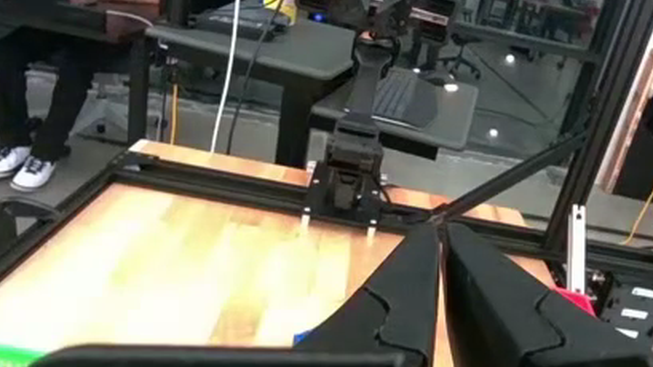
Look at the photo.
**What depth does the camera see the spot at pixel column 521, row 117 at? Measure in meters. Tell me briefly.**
Estimated at 3.49 meters.

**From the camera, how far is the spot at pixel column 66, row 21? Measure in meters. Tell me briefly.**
About 2.01 meters.

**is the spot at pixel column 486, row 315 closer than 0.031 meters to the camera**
no

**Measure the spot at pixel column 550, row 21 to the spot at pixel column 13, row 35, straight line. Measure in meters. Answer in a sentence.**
It comes to 3.01 meters.

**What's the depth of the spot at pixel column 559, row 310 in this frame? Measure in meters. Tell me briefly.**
Estimated at 0.07 meters.

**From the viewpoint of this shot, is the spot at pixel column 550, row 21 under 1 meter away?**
no

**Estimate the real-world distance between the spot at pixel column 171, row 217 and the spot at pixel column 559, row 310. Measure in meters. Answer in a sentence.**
I'd say 0.77 meters.

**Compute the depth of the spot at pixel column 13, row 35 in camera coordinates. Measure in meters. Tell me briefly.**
Estimated at 2.33 meters.

